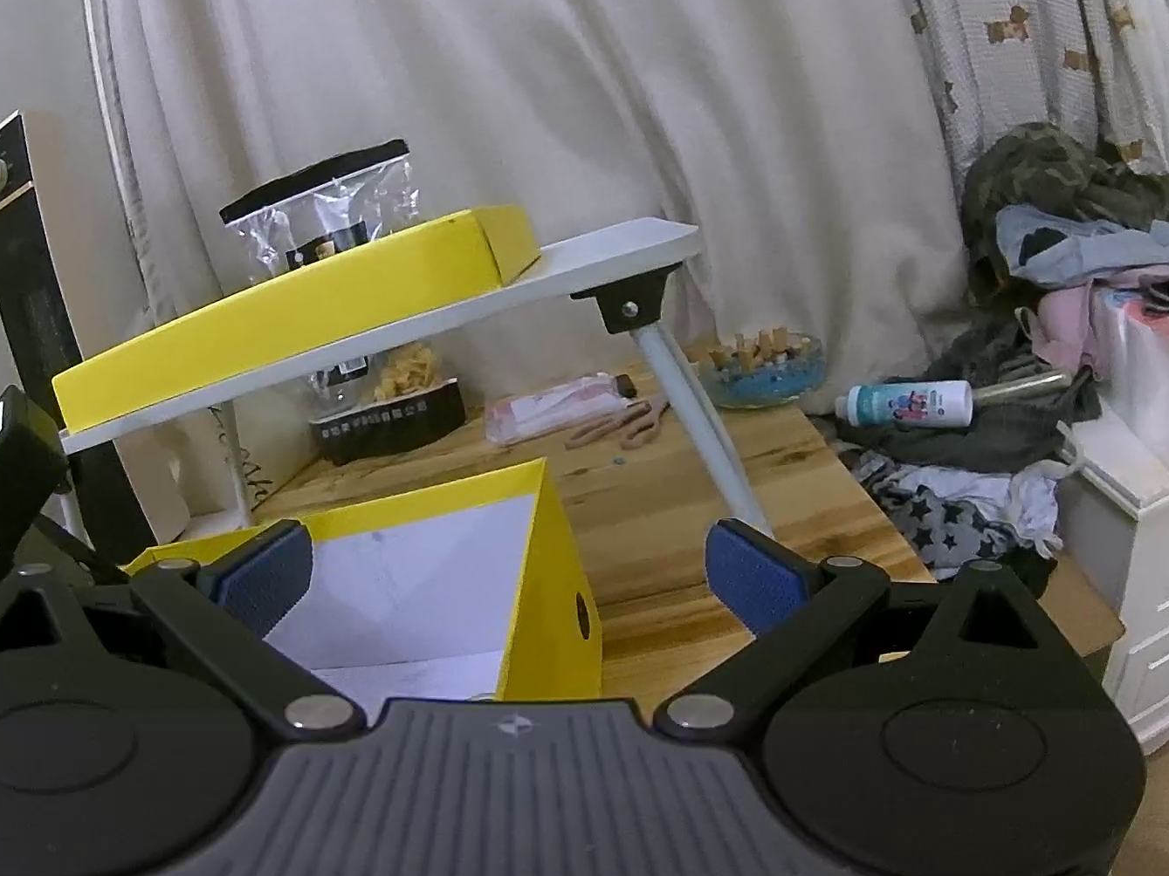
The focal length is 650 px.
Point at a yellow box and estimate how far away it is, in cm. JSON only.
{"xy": [460, 256], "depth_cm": 27.5}
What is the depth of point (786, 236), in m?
0.753
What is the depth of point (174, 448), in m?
0.712
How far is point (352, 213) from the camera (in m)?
0.840
